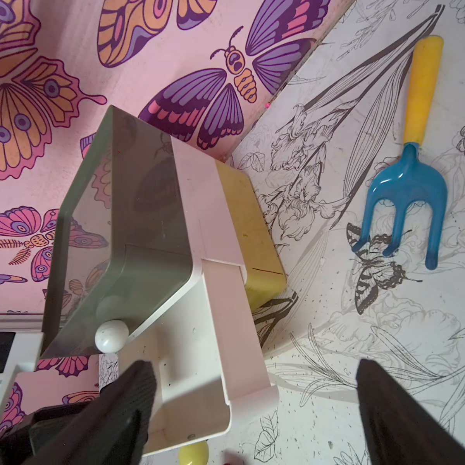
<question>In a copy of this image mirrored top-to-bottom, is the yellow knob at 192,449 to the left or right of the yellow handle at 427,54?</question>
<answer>Left.</answer>
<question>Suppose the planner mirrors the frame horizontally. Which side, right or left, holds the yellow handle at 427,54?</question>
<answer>Left.</answer>
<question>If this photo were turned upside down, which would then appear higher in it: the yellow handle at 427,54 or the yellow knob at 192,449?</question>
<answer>The yellow knob.</answer>
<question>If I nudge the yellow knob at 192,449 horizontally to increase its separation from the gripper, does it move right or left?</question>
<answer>Left.</answer>
